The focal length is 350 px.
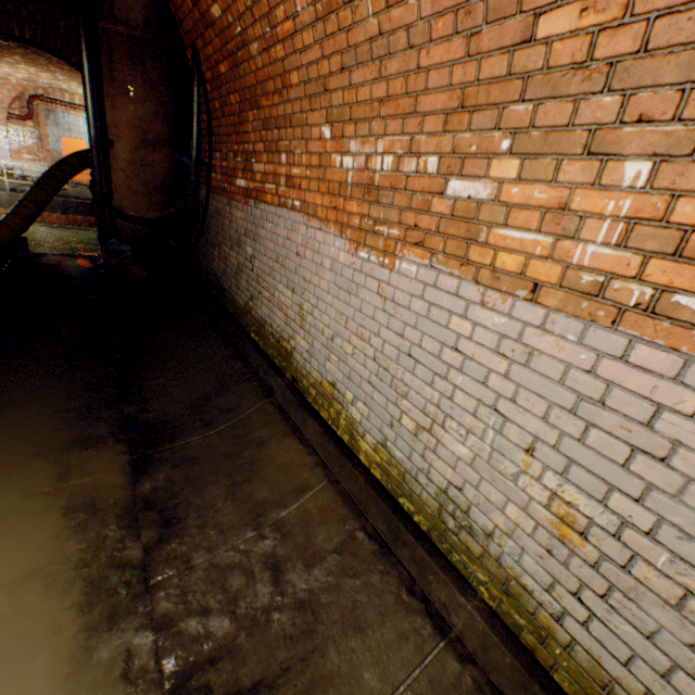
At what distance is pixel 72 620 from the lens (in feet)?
6.81

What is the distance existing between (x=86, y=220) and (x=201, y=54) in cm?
1821

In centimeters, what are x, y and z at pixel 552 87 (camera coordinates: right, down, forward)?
(76, -97, 130)

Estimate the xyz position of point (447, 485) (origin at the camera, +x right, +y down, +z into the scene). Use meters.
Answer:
(0.58, 0.80, 2.01)

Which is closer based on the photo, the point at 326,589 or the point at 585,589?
the point at 585,589

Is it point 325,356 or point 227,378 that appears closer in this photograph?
point 325,356

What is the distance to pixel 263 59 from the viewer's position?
2982mm

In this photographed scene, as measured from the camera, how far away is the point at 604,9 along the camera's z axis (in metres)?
1.12

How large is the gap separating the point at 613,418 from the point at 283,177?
314cm

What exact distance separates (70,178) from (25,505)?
8906 mm

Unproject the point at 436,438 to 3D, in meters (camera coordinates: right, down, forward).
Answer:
(0.52, 0.54, 2.05)

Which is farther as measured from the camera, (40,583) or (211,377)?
(211,377)

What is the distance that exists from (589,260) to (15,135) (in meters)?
24.9

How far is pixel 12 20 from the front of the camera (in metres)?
6.11

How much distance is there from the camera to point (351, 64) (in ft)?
7.04

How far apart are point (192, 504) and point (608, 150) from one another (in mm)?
3275

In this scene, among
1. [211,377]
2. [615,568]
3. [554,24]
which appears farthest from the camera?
[211,377]

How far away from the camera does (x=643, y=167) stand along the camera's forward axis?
1128mm

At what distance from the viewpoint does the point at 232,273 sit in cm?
492

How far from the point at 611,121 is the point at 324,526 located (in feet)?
8.79

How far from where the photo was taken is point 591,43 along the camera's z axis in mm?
1166

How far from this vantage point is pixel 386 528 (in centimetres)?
236

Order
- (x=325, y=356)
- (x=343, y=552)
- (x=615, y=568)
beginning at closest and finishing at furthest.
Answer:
1. (x=615, y=568)
2. (x=343, y=552)
3. (x=325, y=356)
